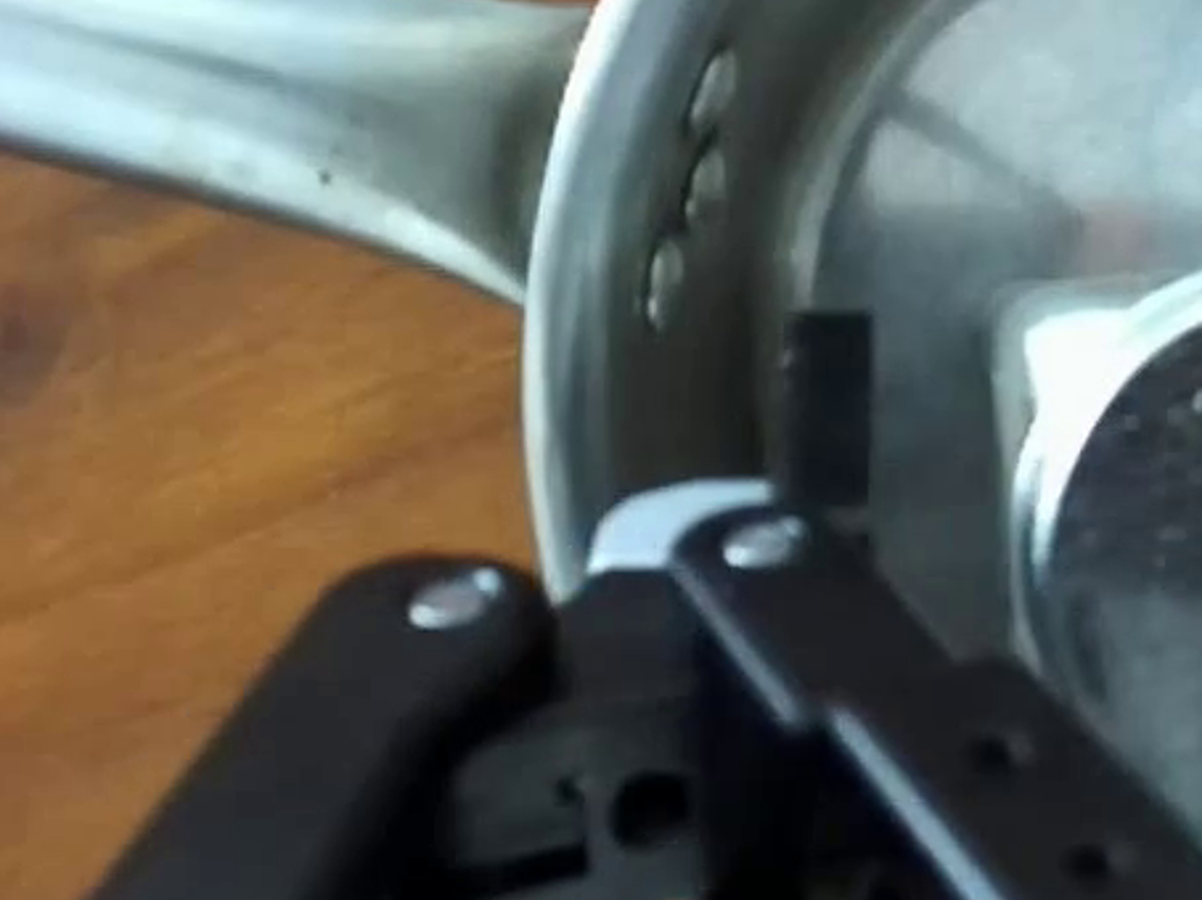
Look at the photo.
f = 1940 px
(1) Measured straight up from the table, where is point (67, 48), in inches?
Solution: 3.4
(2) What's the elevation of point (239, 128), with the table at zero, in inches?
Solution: 3.2
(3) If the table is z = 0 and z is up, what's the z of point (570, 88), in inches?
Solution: 3.2
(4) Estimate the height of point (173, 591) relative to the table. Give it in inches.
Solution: 0.0
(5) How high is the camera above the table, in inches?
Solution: 9.8
